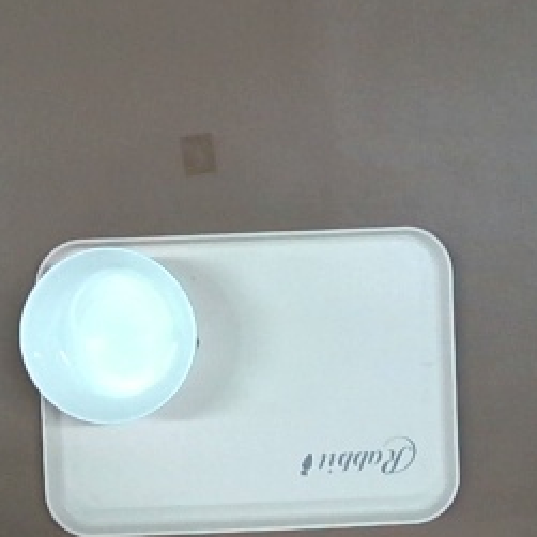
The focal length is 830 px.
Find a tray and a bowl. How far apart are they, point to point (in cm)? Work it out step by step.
Tray: pixel (330, 349), depth ≈ 61.5 cm
Bowl: pixel (110, 334), depth ≈ 59.7 cm
Difference in the image plane ≈ 16.1 cm
Depth difference = 61.5 - 59.7 = 1.8 cm
Total distance = √(difference in the image plane² + depth difference²) = √(16.1² + 1.8²) = 16.2 cm
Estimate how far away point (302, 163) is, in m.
0.616
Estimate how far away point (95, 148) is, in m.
0.614
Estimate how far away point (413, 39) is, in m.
0.616
